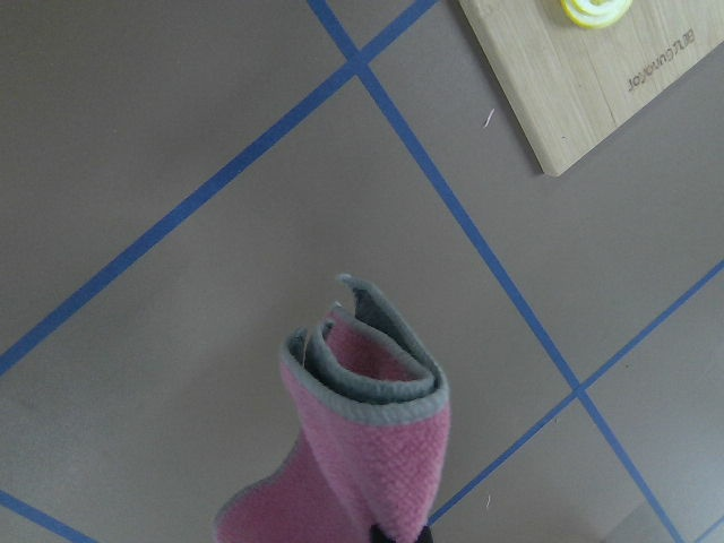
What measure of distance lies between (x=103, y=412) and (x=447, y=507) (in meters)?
0.34

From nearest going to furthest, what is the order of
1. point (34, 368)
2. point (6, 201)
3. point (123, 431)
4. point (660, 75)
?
point (6, 201), point (34, 368), point (123, 431), point (660, 75)

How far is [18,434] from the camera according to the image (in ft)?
1.20

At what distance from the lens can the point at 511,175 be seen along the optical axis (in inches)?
16.62

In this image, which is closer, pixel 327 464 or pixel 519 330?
pixel 327 464

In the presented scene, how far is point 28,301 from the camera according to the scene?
0.34 meters

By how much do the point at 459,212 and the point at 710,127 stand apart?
256 mm

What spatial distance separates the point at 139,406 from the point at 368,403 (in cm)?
30.9

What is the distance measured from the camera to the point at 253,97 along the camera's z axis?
1.113 feet

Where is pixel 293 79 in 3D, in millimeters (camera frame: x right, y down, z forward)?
(-45, -127, 343)

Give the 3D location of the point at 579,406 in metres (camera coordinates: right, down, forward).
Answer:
(0.226, 0.138, 0.548)

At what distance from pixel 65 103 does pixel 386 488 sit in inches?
11.54

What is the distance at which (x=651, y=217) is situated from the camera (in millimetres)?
487

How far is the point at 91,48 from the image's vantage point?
30.2 centimetres

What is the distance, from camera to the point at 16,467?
14.73 inches

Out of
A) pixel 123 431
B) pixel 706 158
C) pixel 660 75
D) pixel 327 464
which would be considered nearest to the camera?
pixel 327 464

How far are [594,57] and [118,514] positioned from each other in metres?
0.51

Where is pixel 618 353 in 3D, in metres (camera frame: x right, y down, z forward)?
(0.262, 0.081, 0.538)

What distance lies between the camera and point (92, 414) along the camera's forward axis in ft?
1.24

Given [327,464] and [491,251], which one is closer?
[327,464]

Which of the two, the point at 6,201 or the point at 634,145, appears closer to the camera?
the point at 6,201

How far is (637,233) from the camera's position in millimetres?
488

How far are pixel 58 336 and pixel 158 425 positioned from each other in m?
0.10
